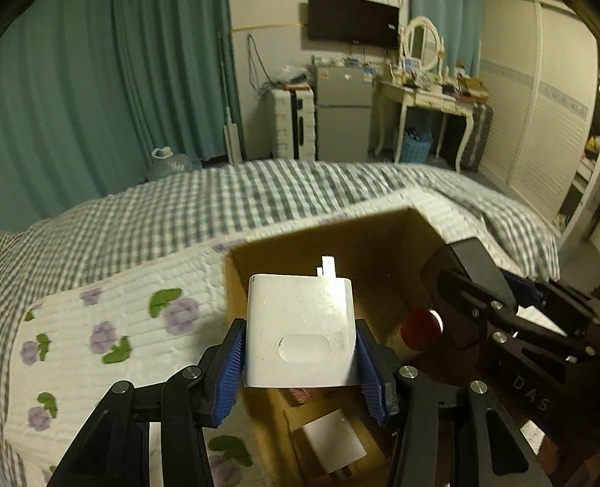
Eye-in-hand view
[request] Which is nearest the camera out of the spot at pixel [402, 258] and the spot at pixel [461, 114]?
(A) the spot at pixel [461, 114]
(B) the spot at pixel [402, 258]
[reply] B
[request] Which is further off, the spot at pixel [244, 219] or the spot at pixel [454, 75]?
(A) the spot at pixel [454, 75]
(B) the spot at pixel [244, 219]
[reply] A
[request] Which object lies further away from the lens, the spot at pixel [230, 105] or the spot at pixel [118, 200]?
(A) the spot at pixel [118, 200]
(B) the spot at pixel [230, 105]
[reply] B
[request] Estimate how far the spot at pixel [118, 200] lies from the spot at pixel [230, 105] in the physical scene.
(A) 339.9 centimetres
(B) 172.0 centimetres
(C) 671.8 centimetres
[reply] B
[request] If I drew a straight line from the spot at pixel [454, 75] to the spot at pixel [402, 258], how long would it be?
(A) 236.2 centimetres
(B) 117.6 centimetres
(C) 29.1 centimetres
(D) 58.5 centimetres
[reply] A
